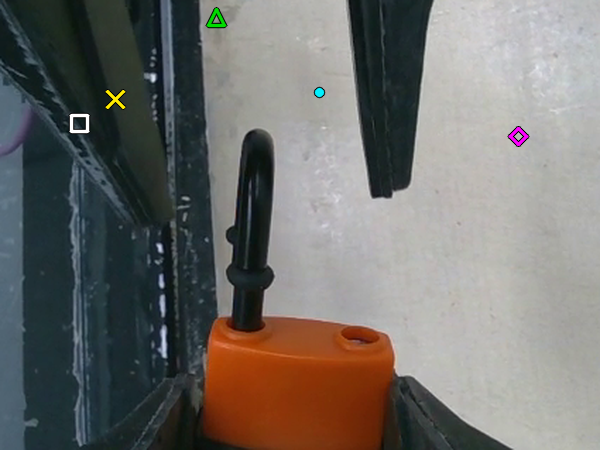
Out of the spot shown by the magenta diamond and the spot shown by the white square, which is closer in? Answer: spot shown by the white square
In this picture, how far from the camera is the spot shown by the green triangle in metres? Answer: 0.388
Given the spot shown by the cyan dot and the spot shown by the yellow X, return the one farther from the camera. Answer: spot shown by the cyan dot
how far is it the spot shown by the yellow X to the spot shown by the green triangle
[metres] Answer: 0.290
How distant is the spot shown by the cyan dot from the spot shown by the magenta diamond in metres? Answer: 0.112
